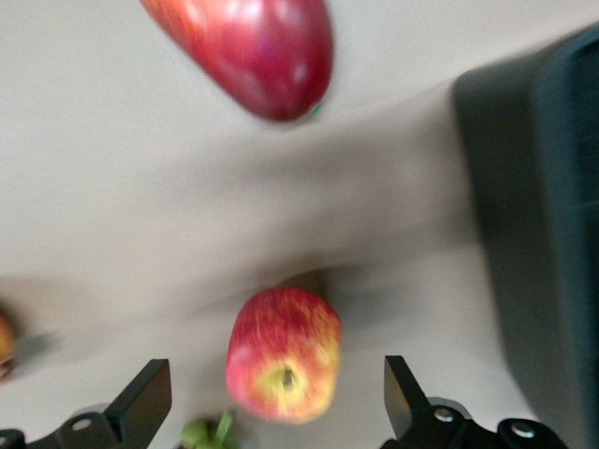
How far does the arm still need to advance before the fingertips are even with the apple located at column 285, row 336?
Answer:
Roughly 2.6cm.
